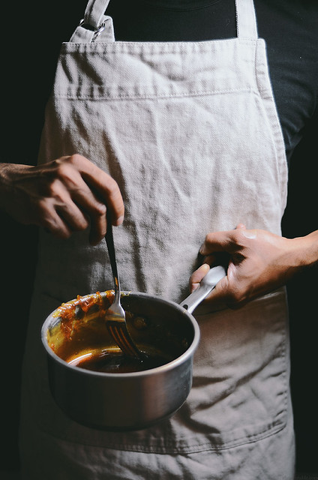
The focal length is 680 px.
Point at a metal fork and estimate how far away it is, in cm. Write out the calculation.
Position in the image: (115, 307)
Edges: (108, 214), (127, 355)
Size in the image = sqrt((127 - 108)**2 + (355 - 214)**2) = 142 px
True size ~ 14.6 cm
Distance from the camera = focal length * true size / size in the image = 680 * 14.6 / 142 = 69.9 cm
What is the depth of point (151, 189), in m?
0.773
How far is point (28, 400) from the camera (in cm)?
87.4
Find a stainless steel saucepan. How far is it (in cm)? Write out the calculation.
Position in the image: (124, 386)
Edges: (52, 392), (224, 274)
Size in the image = sqrt((224 - 52)**2 + (392 - 274)**2) = 209 px
True size ~ 19.3 cm
Distance from the camera = focal length * true size / size in the image = 680 * 19.3 / 209 = 62.8 cm
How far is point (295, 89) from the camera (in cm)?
81.1
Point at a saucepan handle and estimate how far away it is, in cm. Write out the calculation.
Position in the image: (204, 288)
Edges: (185, 309), (223, 267)
Size in the image = sqrt((223 - 185)**2 + (309 - 267)**2) = 57 px
True size ~ 6.0 cm
Distance from the camera = focal length * true size / size in the image = 680 * 6.0 / 57 = 71.6 cm
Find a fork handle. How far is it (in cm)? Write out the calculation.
Position in the image: (112, 251)
Edges: (107, 208), (117, 293)
Size in the image = sqrt((117 - 107)**2 + (293 - 208)**2) = 86 px
True size ~ 8.6 cm
Distance from the camera = focal length * true size / size in the image = 680 * 8.6 / 86 = 68.0 cm
